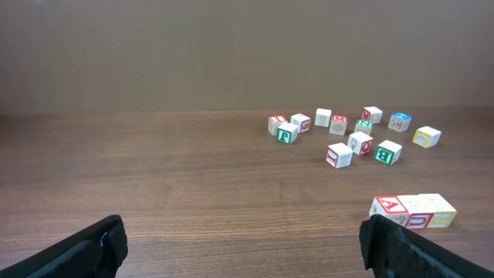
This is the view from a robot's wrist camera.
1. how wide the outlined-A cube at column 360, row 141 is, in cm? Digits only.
4.1
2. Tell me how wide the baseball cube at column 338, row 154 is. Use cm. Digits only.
4.1
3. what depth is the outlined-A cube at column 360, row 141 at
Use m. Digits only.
0.445
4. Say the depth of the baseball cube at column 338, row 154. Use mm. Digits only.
408
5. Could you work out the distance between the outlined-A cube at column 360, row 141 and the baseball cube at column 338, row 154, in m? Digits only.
0.068
